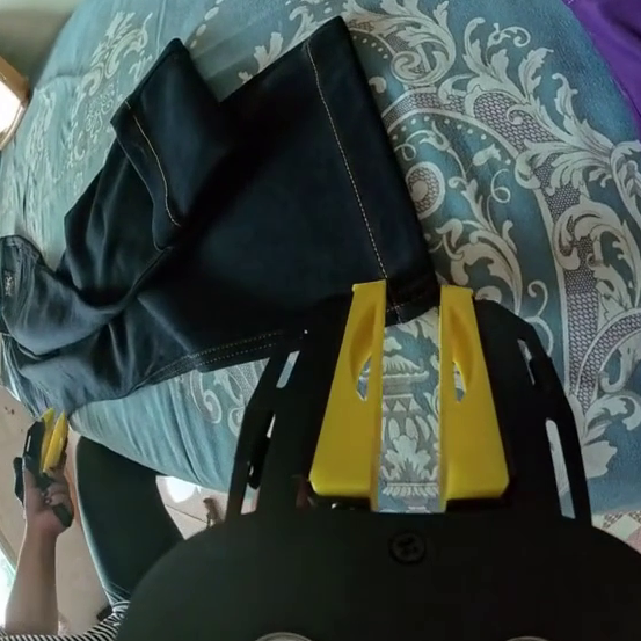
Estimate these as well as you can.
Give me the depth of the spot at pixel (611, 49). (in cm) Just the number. 7.8
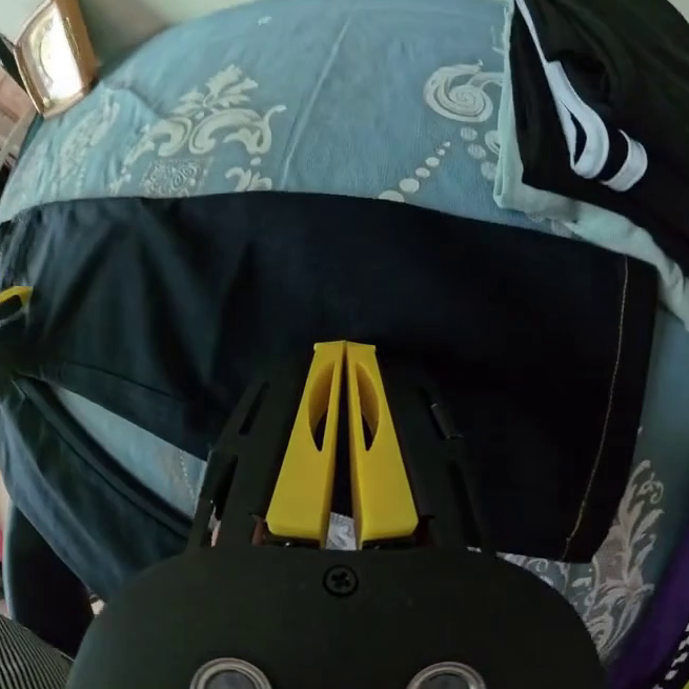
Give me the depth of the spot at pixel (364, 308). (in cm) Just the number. 18.2
